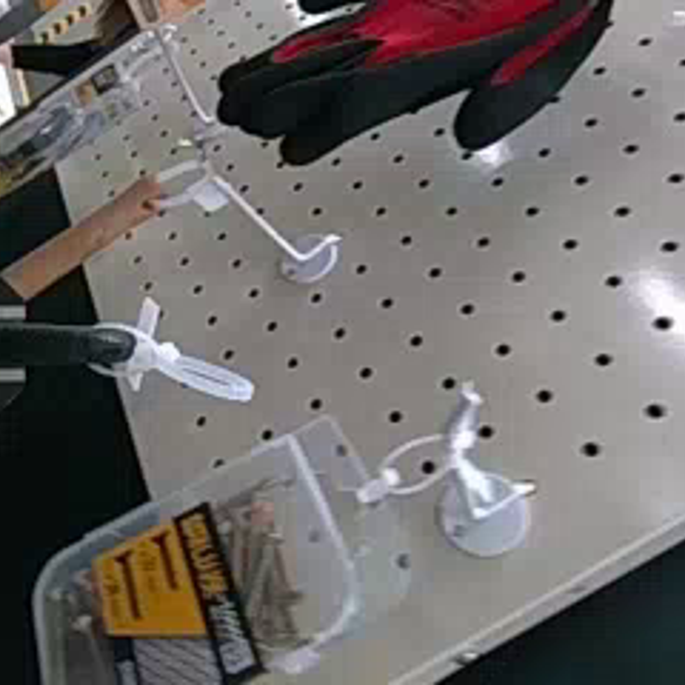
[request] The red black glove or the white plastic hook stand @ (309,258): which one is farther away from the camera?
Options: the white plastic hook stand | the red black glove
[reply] the white plastic hook stand
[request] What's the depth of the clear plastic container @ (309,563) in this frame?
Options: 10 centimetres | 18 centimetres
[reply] 18 centimetres
